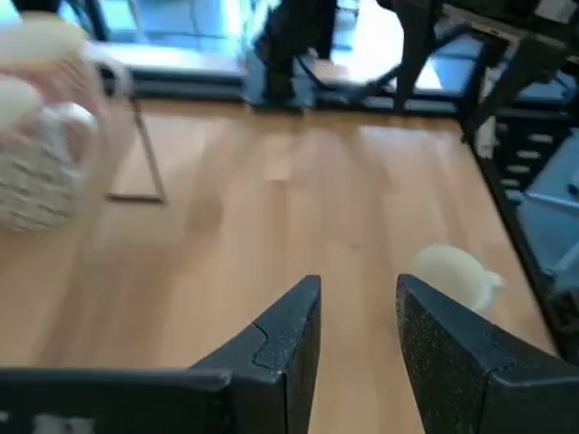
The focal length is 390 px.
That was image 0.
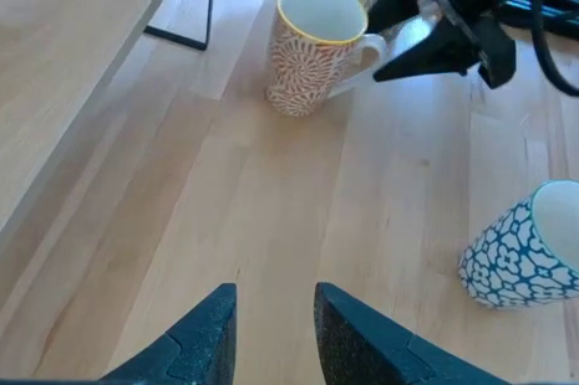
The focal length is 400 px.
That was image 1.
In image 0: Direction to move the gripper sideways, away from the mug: left.
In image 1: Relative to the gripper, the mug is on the right.
